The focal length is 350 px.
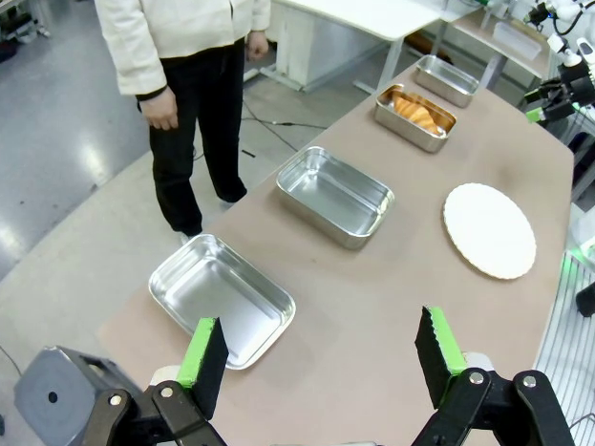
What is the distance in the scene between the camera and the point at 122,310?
46.2cm

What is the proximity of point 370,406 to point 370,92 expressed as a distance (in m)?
2.271

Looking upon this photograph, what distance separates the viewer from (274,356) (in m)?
0.456

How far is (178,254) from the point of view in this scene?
471mm

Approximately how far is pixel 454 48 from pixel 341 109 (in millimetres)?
1814

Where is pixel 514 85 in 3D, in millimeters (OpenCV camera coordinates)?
(2160, -1382, 2793)

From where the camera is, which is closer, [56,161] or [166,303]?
[166,303]

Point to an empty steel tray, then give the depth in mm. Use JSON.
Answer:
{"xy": [223, 300], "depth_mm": 490}

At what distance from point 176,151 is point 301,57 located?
1470 mm

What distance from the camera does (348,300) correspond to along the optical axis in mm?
516

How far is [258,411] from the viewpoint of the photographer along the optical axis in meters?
0.411

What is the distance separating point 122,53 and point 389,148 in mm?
620

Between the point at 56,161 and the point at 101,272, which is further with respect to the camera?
the point at 56,161

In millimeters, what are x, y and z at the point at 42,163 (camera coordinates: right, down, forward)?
(-1574, -376, 1713)

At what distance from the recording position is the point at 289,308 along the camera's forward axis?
0.449m

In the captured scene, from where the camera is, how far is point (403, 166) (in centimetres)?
69.5

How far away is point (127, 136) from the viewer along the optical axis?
1.891 meters
